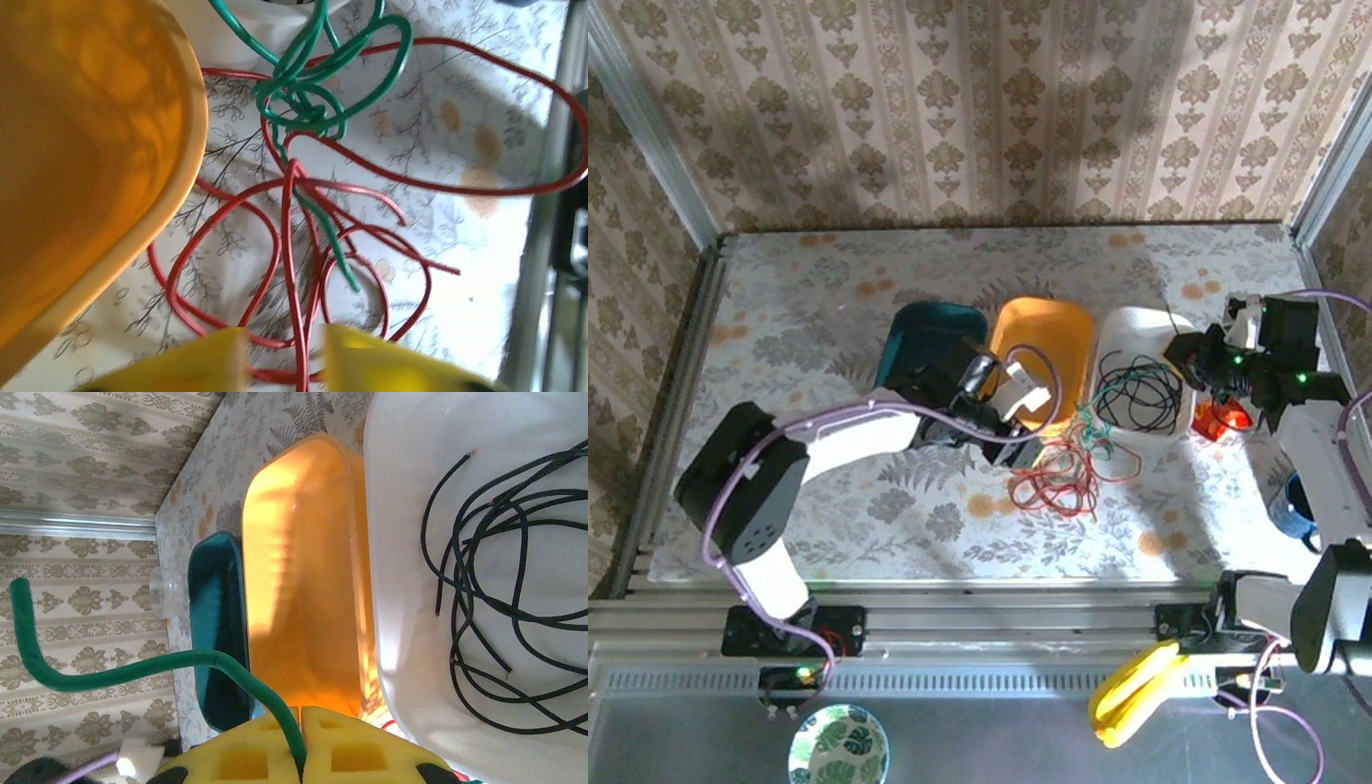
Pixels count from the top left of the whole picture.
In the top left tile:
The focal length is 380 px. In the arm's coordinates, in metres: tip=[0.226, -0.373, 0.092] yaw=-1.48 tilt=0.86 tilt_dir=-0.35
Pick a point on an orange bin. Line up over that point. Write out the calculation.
Orange bin: at (58, 165)
Spot straight below the gripper: (284, 345)
Offset right in the picture ≈ -0.061 m
Offset up in the picture ≈ 0.064 m
Picture right, in the arm's axes = (cos(yaw), sin(yaw)) = (cos(-1.48), sin(-1.48)) = (0.091, -0.996)
Picture up, in the arm's axes = (-sin(yaw), cos(yaw)) = (0.996, 0.091)
Move = offset right * picture right + offset up * picture up = -0.061 * (0.091, -0.996) + 0.064 * (0.996, 0.091) = (0.058, 0.067) m
New position = tip + move = (0.226, -0.373) + (0.058, 0.067) = (0.284, -0.306) m
Distance to move = sqrt(0.058^2 + 0.067^2) = 0.089 m
Lined up to begin with (within 0.02 m)? 0.089 >= 0.02, so no
